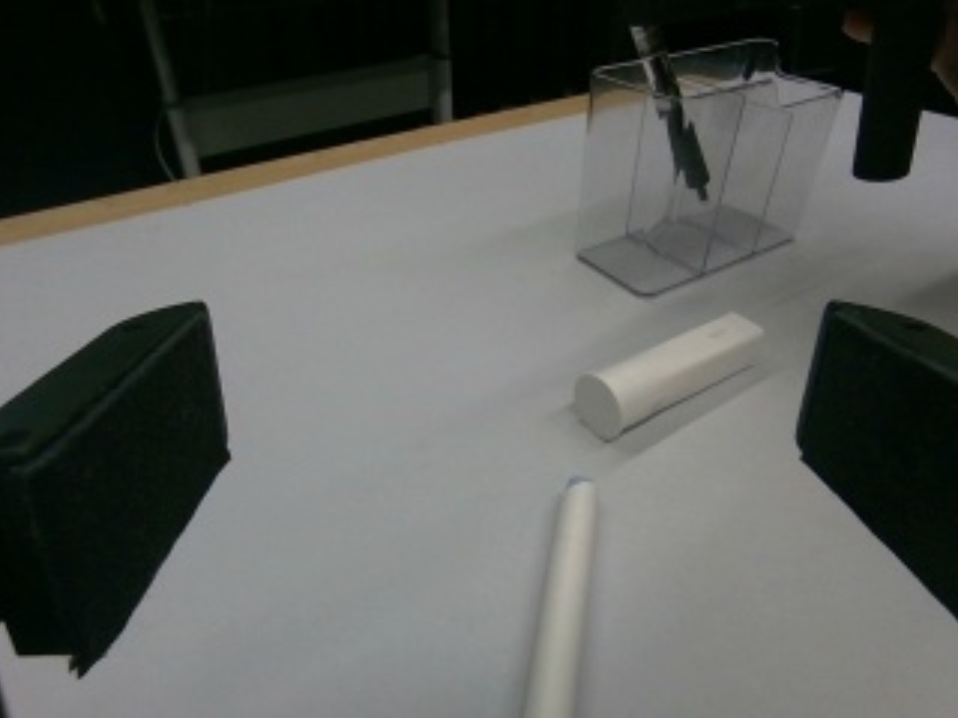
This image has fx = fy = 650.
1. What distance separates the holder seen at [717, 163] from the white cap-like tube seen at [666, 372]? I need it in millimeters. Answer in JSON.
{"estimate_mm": 120}
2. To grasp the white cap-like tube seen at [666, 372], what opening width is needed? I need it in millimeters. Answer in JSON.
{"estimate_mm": 25}
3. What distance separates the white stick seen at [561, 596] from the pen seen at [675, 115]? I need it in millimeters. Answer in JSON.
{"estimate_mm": 212}
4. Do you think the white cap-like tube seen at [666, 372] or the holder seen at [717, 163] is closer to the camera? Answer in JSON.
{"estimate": "white cap-like tube"}
